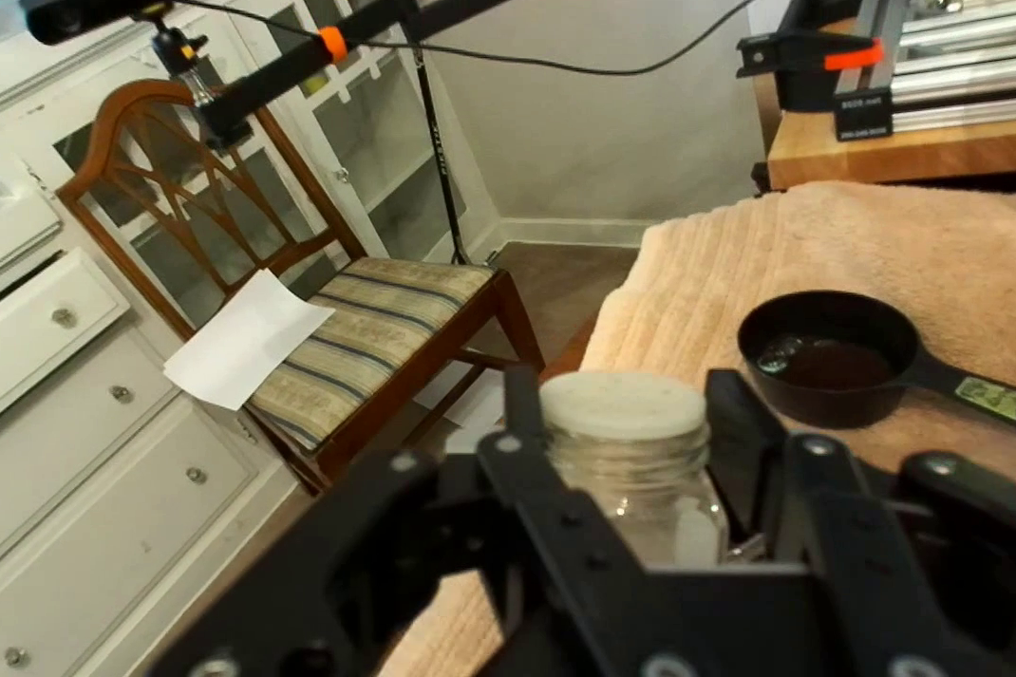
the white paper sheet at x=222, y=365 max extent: 28.3 centimetres
